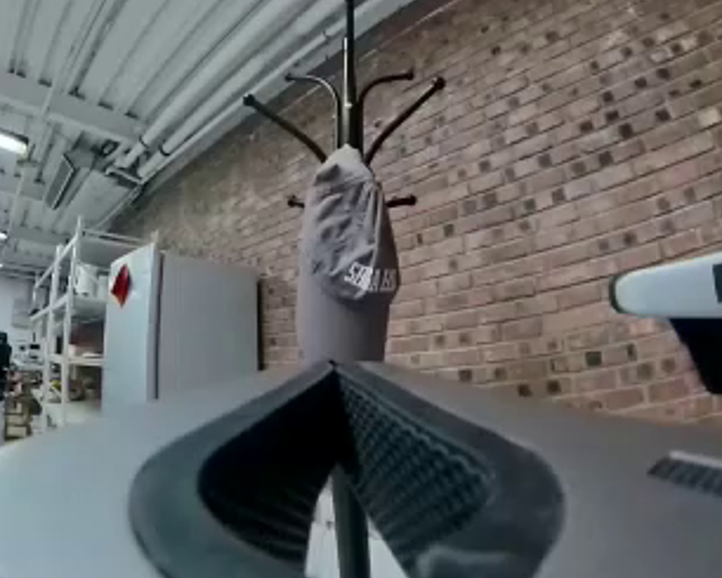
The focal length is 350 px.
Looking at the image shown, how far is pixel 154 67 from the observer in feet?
6.227

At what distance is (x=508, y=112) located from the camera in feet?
3.578

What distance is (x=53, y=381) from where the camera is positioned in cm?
248.0

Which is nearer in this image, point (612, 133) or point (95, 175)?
point (612, 133)

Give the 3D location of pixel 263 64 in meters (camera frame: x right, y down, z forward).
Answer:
(-0.529, -1.192, 1.613)

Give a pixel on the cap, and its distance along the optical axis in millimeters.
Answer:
[348, 244], 424 millimeters

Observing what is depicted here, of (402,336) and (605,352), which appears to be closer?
(605,352)

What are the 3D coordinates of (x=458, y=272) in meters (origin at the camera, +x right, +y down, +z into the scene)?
(0.326, -0.048, 1.181)

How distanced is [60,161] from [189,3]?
2.208m

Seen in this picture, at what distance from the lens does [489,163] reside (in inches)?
44.54

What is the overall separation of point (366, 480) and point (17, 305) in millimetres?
5200

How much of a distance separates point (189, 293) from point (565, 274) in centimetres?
136.4

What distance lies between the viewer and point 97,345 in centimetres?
258.7

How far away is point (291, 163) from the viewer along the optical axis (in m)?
1.744

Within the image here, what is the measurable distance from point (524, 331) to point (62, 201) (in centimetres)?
426.7

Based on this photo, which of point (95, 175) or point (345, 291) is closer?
point (345, 291)

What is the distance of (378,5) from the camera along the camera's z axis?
4.497 ft

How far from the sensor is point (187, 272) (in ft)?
4.593
